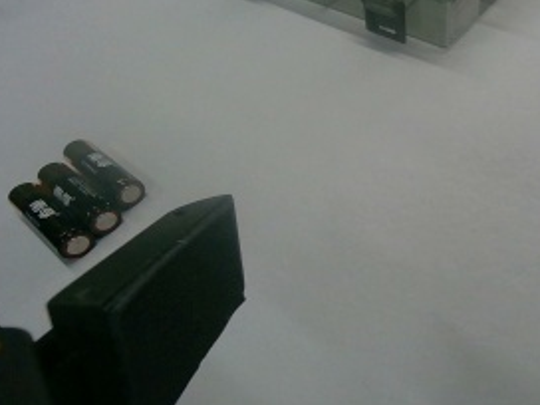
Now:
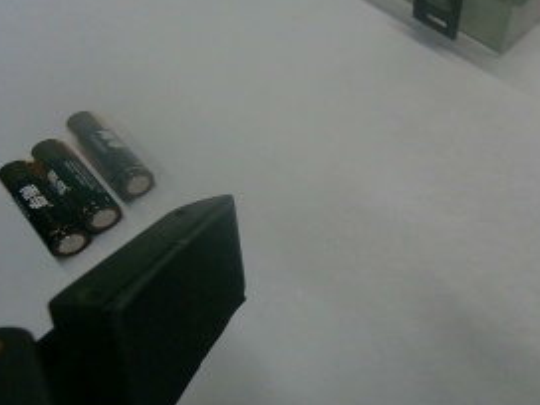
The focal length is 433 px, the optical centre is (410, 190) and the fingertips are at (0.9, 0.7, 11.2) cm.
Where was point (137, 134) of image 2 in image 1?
[126, 155]
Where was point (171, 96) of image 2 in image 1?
[155, 121]
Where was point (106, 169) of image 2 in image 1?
[97, 185]
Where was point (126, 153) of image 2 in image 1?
[116, 168]
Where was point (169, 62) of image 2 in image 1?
[152, 94]
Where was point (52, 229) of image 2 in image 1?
[61, 232]
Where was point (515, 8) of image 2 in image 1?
[449, 4]
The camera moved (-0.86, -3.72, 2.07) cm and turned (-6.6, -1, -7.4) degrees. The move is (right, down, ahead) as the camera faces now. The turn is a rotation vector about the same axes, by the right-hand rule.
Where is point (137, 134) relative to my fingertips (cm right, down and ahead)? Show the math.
Same point in image 1: (126, 155)
Lens distortion: small
Without the rotation = (126, 155) rotated by (6.6, 1, 7.4) degrees = (141, 68)
Parallax in y = 68 - 134 = -66 px
Pixels from centre = 68 - 190 = -122 px
Depth = (focal length * move down - pixels from centre * move ahead) / parallax = (433 * (-3.72) - (-122) * 2.07) / (-66) = (-1610.76 - (-252.54)) / (-66) = -1358.22 / (-66) = 20.6 cm
Right of the camera = (x - centre x) * depth / focal length = (137 - 410) * 20.6 / 433 = -13.0 cm
Down from the camera = (y - centre y) * depth / focal length = (134 - 190) * 20.6 / 433 = -2.7 cm
Offset = (right, down, depth) - fingertips = (-13.0, -2.7, 20.6) - (0.9, 0.7, 11.2) = (-13.9, -3.4, 9.4) cm
Between the fingers? no
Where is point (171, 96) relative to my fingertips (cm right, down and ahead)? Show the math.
Same point in image 1: (155, 121)
Lens distortion: small
Without the rotation = (155, 121) rotated by (6.6, 1, 7.4) degrees = (172, 37)
Parallax in y = 37 - 96 = -59 px
Pixels from centre = 37 - 190 = -153 px
Depth = (focal length * move down - pixels from centre * move ahead) / parallax = (433 * (-3.72) - (-153) * 2.07) / (-59) = (-1610.76 - (-316.71)) / (-59) = -1294.05 / (-59) = 21.9 cm
Right of the camera = (x - centre x) * depth / focal length = (171 - 410) * 21.9 / 433 = -12.1 cm
Down from the camera = (y - centre y) * depth / focal length = (96 - 190) * 21.9 / 433 = -4.8 cm
Offset = (right, down, depth) - fingertips = (-12.1, -4.8, 21.9) - (0.9, 0.7, 11.2) = (-13.0, -5.5, 10.7) cm
Between the fingers? no
